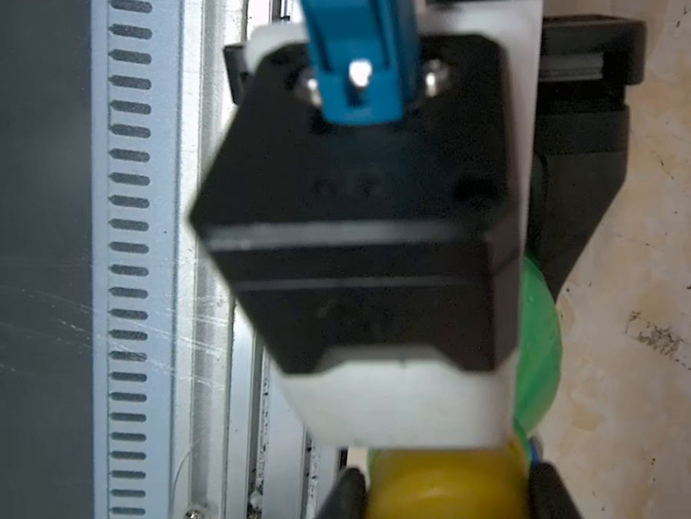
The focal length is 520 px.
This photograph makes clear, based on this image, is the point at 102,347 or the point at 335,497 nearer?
the point at 335,497

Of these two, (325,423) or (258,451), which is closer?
(325,423)

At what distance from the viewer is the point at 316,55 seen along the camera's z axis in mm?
45

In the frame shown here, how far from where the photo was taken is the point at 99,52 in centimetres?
26.3

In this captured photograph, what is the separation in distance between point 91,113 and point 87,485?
0.190 m

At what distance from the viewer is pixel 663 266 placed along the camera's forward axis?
26.4cm

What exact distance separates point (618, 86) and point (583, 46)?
13 millimetres

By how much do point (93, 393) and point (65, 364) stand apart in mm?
20

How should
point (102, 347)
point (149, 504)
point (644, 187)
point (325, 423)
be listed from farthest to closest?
point (149, 504) → point (102, 347) → point (644, 187) → point (325, 423)

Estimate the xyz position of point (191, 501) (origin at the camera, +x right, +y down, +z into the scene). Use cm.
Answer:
(-8.2, 12.5, 32.9)

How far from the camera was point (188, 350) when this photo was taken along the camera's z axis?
30.4 cm

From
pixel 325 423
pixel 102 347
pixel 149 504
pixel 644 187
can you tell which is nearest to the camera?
pixel 325 423

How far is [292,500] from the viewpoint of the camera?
0.327 meters

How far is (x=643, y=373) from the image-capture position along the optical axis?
283 mm

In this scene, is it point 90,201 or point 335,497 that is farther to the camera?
point 90,201

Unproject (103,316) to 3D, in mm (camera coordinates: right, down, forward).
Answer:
(-120, 25, 302)

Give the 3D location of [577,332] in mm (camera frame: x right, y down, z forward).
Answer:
(132, 39, 280)

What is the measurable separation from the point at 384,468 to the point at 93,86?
0.795 feet

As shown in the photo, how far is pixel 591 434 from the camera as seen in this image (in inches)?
11.68

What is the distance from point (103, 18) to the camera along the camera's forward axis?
25.9cm

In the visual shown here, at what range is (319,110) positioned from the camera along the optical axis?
5.2cm

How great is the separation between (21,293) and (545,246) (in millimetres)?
272

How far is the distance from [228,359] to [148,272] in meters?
0.059
